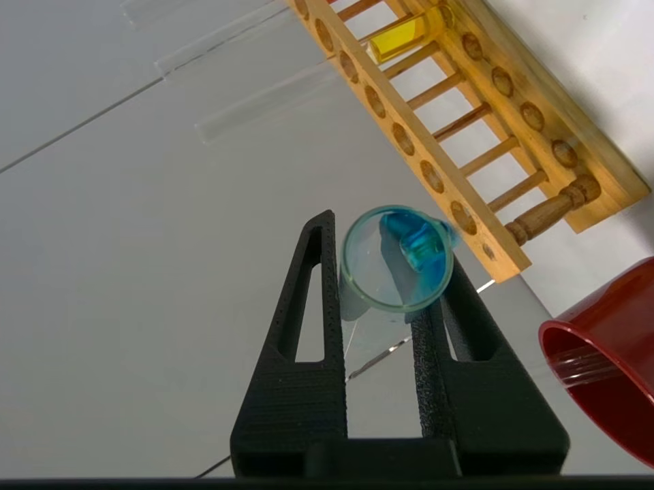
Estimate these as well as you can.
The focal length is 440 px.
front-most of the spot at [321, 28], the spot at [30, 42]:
the spot at [321, 28]
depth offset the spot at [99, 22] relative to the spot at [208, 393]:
10.0 centimetres
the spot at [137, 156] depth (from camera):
49.9 centimetres
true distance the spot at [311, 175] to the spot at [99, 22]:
33.6 centimetres
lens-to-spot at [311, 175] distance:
47.4 centimetres
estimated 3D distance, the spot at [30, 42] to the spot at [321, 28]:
45.0 centimetres
